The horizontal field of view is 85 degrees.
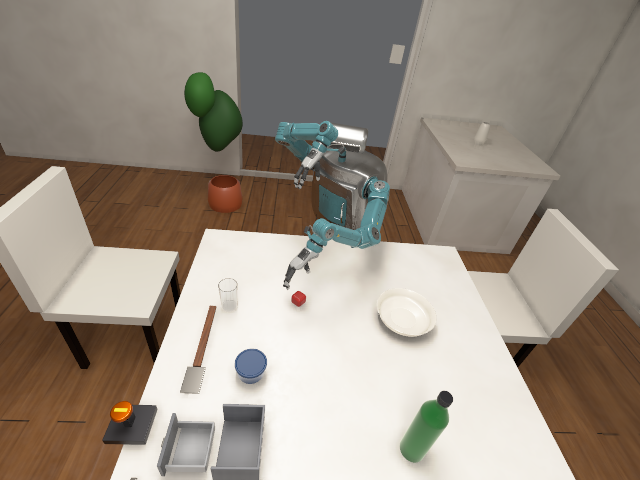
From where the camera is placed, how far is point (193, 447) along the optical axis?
0.971 m

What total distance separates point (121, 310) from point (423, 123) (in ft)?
9.731

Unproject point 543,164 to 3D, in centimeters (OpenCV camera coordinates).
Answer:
(181.6, -61.3, 284.5)

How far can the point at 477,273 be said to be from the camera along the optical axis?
2.169 meters

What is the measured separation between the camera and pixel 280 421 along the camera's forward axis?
41.78 inches

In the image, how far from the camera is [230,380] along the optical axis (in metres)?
1.145

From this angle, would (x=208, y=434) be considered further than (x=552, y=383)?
No

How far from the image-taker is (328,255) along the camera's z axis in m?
1.693

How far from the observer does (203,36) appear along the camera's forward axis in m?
2.965

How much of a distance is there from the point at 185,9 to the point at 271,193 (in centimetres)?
168.6

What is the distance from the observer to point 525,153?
2.994 metres

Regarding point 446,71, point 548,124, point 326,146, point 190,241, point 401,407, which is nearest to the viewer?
point 401,407

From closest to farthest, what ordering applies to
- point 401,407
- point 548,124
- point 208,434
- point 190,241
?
point 208,434 < point 401,407 < point 190,241 < point 548,124

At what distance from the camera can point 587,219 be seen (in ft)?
10.615

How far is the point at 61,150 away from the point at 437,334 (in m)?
3.984

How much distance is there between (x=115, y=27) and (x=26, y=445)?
302.4 cm

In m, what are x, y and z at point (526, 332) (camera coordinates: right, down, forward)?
(1.083, 0.485, 1.837)

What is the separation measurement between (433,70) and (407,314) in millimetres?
2623

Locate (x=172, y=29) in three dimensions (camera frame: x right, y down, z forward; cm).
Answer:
(-123.3, -176.0, 292.7)

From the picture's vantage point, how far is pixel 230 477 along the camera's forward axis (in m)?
0.904

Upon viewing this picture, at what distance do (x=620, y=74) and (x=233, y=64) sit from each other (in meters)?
3.353

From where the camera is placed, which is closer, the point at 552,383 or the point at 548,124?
the point at 552,383

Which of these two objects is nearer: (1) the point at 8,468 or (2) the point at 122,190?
(1) the point at 8,468
